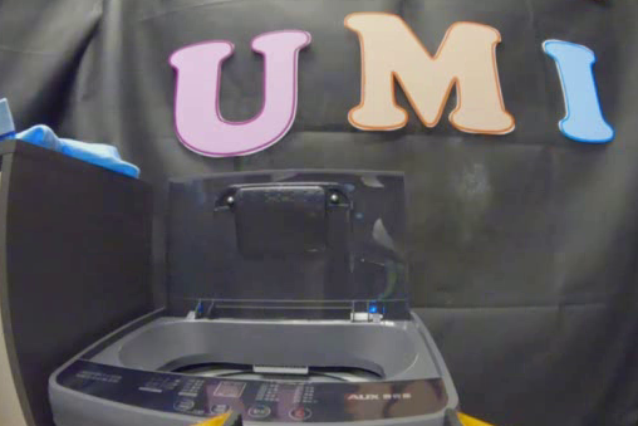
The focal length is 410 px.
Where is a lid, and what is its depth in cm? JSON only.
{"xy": [285, 238], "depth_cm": 57.6}
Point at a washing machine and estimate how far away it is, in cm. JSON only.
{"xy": [285, 341], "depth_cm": 52.4}
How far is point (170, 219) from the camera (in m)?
0.574
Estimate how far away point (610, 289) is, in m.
0.803
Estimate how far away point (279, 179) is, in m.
0.577
